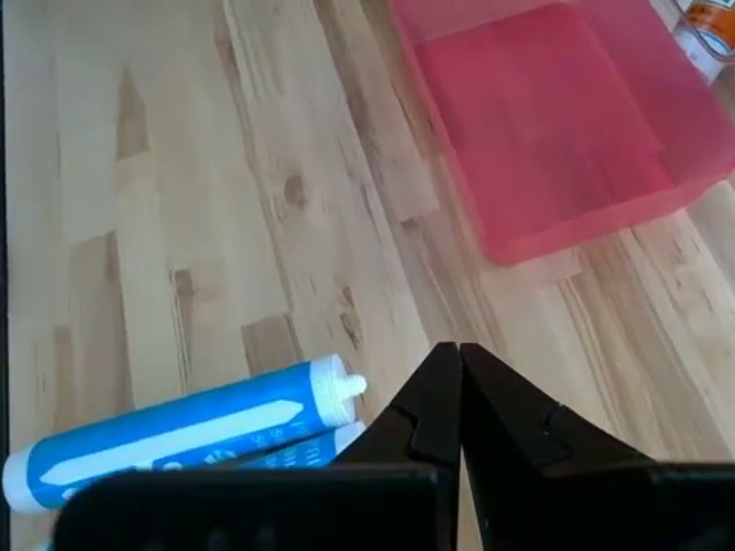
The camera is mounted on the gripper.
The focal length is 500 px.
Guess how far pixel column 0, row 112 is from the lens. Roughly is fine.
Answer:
514 millimetres.
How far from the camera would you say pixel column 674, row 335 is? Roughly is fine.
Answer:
335 millimetres.
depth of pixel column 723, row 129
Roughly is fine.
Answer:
317 millimetres.
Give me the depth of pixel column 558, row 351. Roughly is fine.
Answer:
346 millimetres.
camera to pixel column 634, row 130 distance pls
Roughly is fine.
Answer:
394 millimetres.
